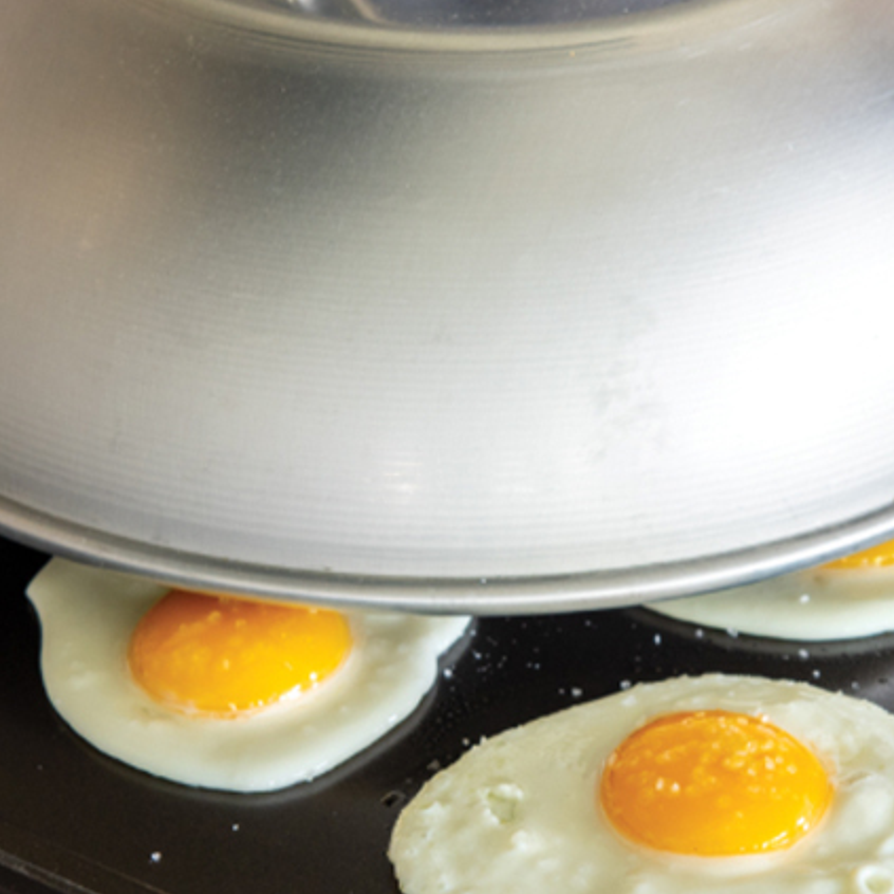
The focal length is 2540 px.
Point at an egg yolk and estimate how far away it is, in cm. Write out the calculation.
Location: (713, 785)
Edges: (601, 783), (829, 787)
Span in the image = √((829 − 601)² + (787 − 783)²) = 228 px
Actual span ≈ 4.1 cm
Distance from the camera = focal length × actual span / span in the image = 2540 × 4.1 / 228 = 45.7 cm
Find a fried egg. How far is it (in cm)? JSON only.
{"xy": [685, 835], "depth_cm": 45.2}
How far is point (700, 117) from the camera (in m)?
0.44
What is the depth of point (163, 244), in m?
0.44
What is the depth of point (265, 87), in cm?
44.1
